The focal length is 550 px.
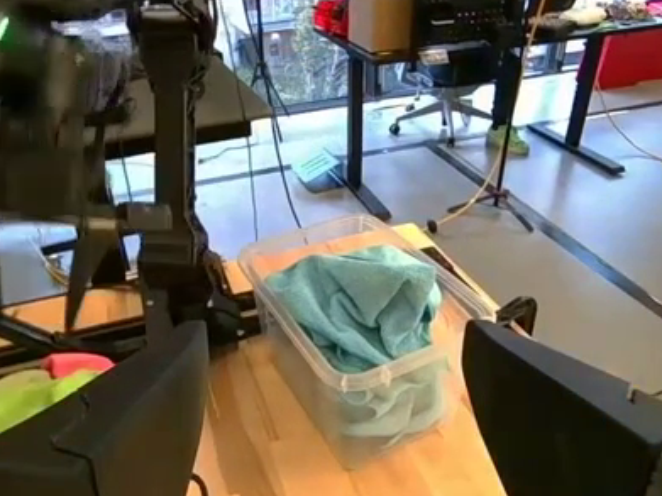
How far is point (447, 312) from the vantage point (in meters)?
0.554

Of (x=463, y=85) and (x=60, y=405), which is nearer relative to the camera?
(x=60, y=405)

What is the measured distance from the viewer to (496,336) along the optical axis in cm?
9.8

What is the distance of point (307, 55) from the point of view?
3.581 m

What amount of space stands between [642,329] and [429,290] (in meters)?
1.873

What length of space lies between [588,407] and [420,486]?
0.524 meters

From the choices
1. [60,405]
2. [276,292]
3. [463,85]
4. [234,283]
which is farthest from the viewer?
[463,85]

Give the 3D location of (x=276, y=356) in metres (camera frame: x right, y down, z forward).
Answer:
(-0.069, 0.135, 0.681)

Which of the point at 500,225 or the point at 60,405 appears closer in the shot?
the point at 60,405

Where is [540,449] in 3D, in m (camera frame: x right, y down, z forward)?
(0.030, 0.029, 0.081)

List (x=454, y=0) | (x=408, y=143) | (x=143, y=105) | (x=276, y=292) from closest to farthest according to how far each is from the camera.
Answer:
(x=276, y=292) < (x=143, y=105) < (x=454, y=0) < (x=408, y=143)

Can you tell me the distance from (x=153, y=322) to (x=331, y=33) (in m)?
2.250

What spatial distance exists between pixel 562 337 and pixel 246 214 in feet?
5.025

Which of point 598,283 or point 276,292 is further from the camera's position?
point 598,283

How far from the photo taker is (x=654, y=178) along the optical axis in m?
3.080

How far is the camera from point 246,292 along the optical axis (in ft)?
2.555

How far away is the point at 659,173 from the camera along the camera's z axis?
311.7 cm

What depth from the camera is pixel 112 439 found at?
60 millimetres

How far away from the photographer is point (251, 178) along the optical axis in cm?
307.8

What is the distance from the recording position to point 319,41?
356.7cm

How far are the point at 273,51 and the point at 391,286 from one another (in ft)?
10.755

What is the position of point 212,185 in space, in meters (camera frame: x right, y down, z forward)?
(-0.667, -0.350, 3.024)

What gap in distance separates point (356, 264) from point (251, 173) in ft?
8.805
